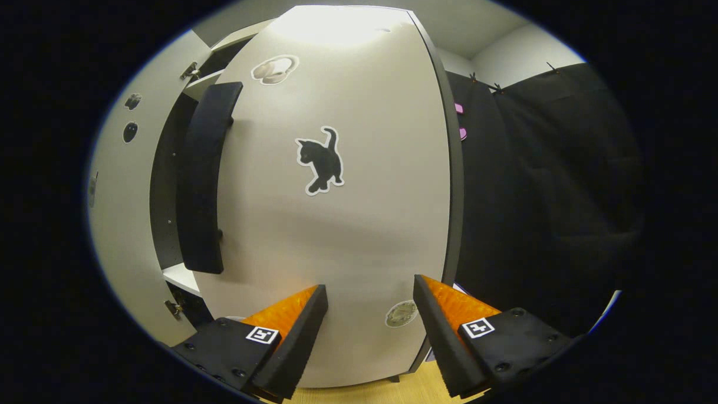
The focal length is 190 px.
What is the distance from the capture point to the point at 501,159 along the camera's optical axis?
0.718 m

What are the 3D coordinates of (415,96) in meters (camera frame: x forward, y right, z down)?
(0.176, 0.064, -0.137)

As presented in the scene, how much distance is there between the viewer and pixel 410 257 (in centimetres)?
16.9

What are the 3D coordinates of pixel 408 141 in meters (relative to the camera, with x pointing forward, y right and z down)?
(0.171, 0.048, -0.067)

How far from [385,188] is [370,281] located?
0.319 ft

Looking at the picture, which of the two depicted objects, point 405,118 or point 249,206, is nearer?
point 249,206

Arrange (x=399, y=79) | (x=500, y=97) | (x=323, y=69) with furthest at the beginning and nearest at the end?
(x=500, y=97)
(x=399, y=79)
(x=323, y=69)

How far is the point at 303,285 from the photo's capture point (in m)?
0.141

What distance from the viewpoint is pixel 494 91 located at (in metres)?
0.766

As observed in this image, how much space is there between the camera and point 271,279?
134mm

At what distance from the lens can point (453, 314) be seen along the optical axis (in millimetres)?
78

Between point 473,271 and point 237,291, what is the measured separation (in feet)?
2.915

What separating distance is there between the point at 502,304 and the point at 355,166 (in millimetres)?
1098

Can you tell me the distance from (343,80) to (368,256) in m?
0.195

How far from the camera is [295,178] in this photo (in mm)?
142

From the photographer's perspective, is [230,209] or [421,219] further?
[421,219]

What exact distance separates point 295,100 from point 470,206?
0.789 meters

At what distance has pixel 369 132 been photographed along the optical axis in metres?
0.160

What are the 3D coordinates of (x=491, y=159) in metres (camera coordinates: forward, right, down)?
(0.719, 0.632, -0.233)

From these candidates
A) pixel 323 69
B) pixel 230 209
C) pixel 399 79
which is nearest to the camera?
pixel 230 209

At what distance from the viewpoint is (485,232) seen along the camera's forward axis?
700 millimetres

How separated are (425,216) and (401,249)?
0.044 m

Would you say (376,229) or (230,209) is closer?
(230,209)
